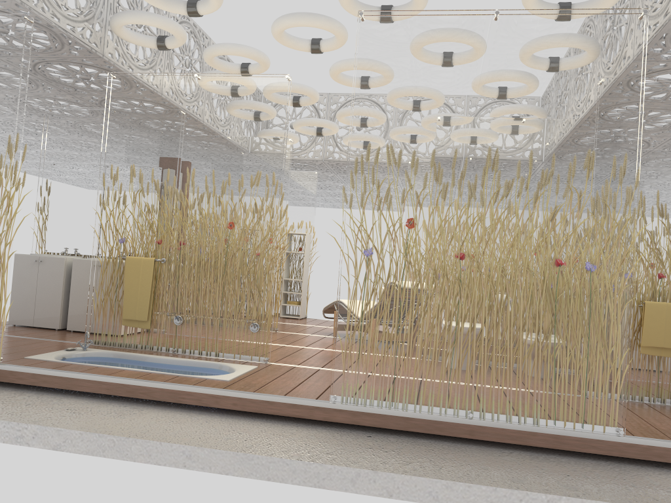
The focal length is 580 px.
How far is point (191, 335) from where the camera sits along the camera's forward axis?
209 inches

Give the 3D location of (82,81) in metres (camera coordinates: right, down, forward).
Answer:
(-2.86, -1.92, 6.57)

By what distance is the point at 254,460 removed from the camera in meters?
3.16

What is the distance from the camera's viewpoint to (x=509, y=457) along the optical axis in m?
3.46

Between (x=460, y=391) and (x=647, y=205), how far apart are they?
2.35 meters

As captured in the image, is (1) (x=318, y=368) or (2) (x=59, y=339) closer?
(1) (x=318, y=368)

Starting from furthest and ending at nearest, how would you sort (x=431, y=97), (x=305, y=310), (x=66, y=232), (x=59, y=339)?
(x=305, y=310)
(x=66, y=232)
(x=59, y=339)
(x=431, y=97)

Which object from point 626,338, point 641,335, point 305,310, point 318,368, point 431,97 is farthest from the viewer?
point 305,310

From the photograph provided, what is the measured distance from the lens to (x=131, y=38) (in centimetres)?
578

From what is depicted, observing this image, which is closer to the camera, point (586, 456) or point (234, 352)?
point (586, 456)

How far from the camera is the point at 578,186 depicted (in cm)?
357

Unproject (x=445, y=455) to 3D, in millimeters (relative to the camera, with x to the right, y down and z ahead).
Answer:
(647, 1195, 3403)

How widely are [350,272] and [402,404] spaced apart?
0.90 m

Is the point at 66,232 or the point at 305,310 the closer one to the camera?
the point at 66,232

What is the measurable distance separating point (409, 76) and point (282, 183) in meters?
1.85

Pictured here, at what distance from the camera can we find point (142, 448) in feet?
10.8

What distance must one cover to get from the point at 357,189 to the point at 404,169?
33cm

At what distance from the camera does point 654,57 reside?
4.73 metres

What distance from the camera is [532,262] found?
142 inches

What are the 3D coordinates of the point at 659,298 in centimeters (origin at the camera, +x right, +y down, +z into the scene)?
(257, 38, 461)

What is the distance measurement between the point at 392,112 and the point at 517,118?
0.79m

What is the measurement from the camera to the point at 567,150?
11.8ft

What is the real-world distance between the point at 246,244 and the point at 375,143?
1900mm
